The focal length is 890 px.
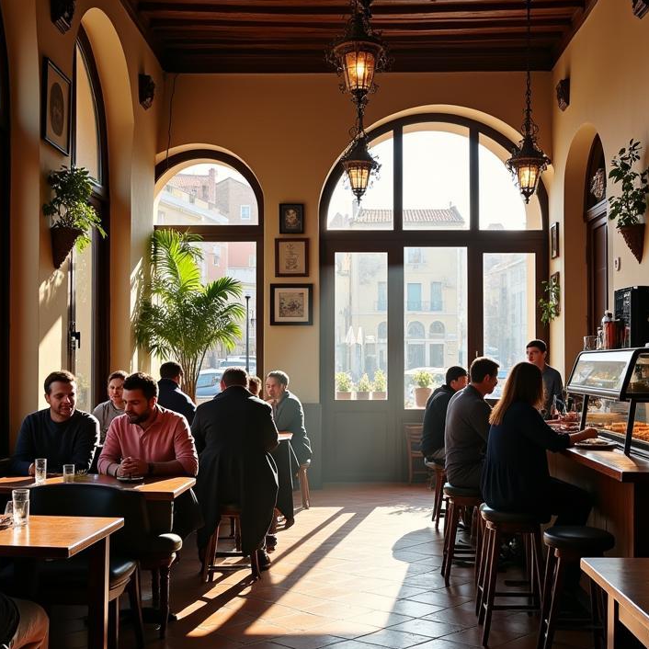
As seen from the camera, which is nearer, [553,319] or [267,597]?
[267,597]

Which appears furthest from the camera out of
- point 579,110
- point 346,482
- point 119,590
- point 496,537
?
point 346,482

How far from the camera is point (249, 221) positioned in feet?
32.9

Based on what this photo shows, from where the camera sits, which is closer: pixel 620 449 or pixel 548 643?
pixel 548 643

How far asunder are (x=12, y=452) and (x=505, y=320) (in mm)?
6047

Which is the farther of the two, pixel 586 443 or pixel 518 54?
pixel 518 54

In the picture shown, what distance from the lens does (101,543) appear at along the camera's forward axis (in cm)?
349

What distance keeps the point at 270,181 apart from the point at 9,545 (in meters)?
7.10

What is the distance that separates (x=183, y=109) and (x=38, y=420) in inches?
215

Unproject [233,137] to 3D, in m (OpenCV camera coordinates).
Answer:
(-0.99, -2.03, 9.75)

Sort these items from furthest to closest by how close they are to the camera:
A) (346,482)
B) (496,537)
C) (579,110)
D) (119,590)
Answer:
1. (346,482)
2. (579,110)
3. (496,537)
4. (119,590)

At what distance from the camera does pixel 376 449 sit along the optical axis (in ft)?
32.7

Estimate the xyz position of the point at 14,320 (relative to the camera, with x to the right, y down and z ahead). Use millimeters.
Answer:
(-1990, -25, 5761)

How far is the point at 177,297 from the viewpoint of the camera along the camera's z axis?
8.95 meters

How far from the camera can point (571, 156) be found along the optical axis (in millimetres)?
8789

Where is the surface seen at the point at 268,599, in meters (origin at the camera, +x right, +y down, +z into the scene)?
(-0.32, 1.59, 5.12)

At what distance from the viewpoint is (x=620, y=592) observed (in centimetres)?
227

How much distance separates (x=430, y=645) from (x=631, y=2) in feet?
16.3

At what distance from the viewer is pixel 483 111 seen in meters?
9.69

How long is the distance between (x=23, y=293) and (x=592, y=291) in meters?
5.47

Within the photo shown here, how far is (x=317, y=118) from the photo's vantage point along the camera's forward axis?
9756 mm

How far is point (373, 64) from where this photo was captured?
177 inches

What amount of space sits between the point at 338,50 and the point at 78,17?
3041 mm
